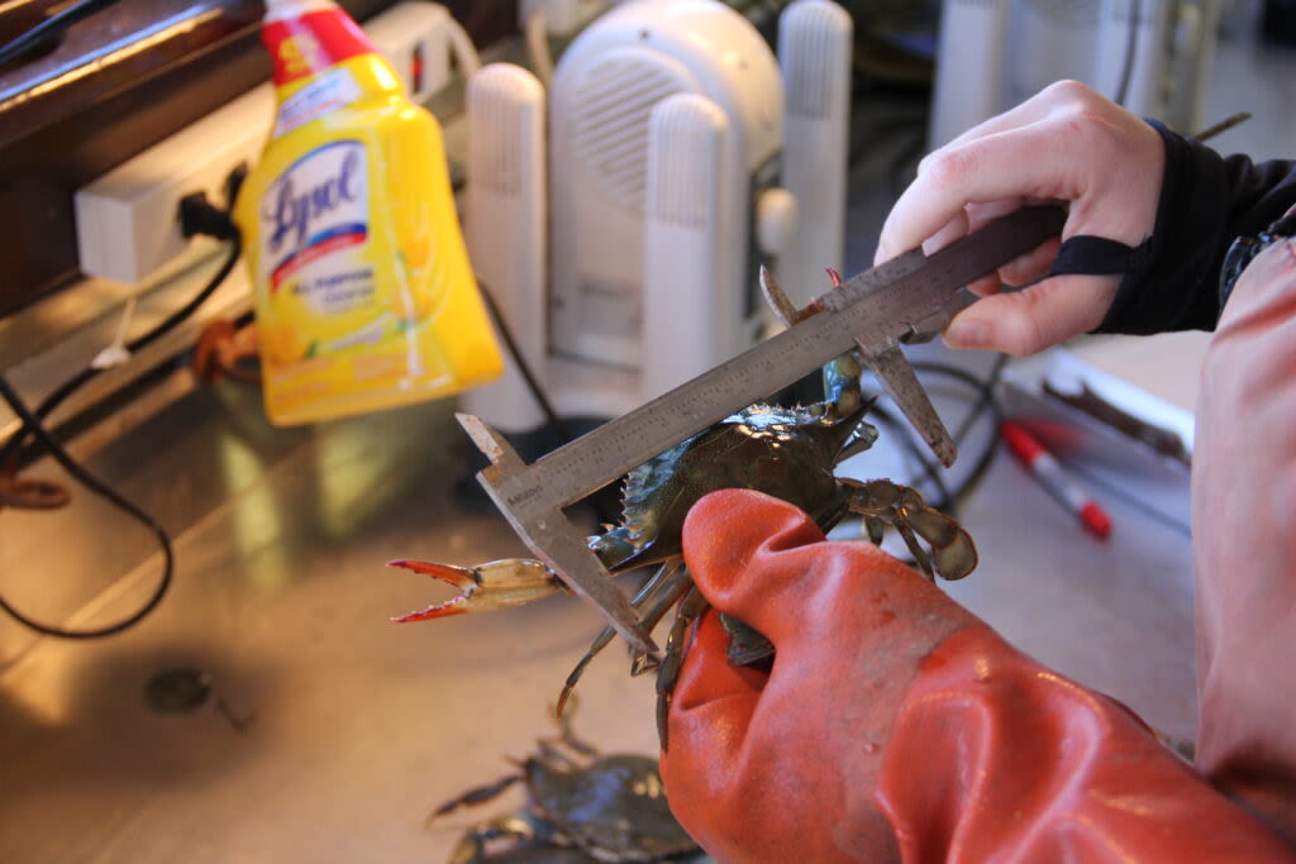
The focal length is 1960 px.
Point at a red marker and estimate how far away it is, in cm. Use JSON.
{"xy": [1056, 478], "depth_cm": 119.7}
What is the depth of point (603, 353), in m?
1.15
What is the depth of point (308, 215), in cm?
95.3
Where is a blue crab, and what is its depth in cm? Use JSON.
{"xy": [713, 468], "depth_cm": 75.9}
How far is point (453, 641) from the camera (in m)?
1.06
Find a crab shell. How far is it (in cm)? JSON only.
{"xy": [733, 464], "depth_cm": 76.3}
